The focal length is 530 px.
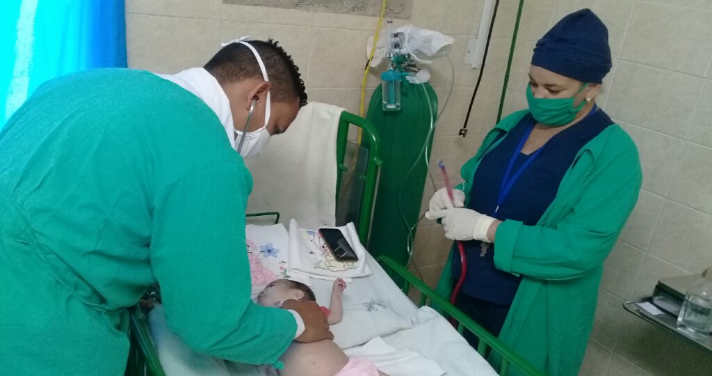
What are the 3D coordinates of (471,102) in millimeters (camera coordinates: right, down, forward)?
(652, -483, 3016)

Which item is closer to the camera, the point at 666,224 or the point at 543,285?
the point at 543,285

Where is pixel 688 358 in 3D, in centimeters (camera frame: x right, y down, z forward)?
(146, 75, 234)

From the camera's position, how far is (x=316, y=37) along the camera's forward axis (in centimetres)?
242

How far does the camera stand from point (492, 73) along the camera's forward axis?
3.05 meters

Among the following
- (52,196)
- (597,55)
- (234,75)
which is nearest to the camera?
(52,196)

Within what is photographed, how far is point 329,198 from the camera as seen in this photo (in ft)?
7.53

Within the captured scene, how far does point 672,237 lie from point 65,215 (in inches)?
93.3

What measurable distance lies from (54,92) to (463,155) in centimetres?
242

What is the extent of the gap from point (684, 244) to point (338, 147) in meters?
1.56

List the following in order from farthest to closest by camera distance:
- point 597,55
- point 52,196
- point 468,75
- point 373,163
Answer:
point 468,75, point 373,163, point 597,55, point 52,196

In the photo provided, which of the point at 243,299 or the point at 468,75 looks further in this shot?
the point at 468,75

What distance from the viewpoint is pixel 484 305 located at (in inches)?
81.0

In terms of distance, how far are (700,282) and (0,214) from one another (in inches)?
87.9

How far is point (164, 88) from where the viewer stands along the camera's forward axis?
1085 millimetres

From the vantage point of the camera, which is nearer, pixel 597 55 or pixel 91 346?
pixel 91 346

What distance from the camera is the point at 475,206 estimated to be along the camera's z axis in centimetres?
209

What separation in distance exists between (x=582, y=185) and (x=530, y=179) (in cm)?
18

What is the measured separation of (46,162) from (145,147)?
0.62 ft

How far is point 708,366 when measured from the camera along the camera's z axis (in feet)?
7.47

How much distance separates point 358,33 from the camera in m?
2.51

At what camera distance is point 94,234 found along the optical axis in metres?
1.04

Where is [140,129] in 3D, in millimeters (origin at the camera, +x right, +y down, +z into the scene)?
(-414, -112, 1024)
